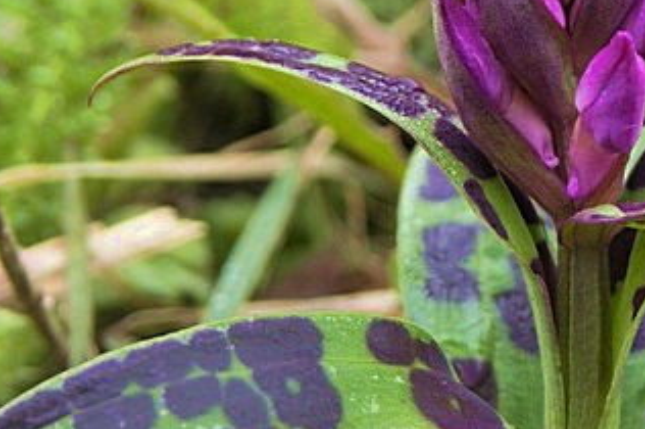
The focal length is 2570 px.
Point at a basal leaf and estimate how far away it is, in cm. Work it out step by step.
Pixel: (392, 109)
Opposite edges: (172, 48), (539, 227)
Size in pixels = sqrt((539 - 172)^2 + (227 - 48)^2) = 408 px
True size: about 3.9 cm
Distance from the camera = focal length * true size / size in pixels = 2570 * 3.9 / 408 = 24.6 cm
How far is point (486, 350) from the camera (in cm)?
27.5
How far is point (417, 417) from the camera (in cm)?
24.4
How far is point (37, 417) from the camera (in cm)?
23.5
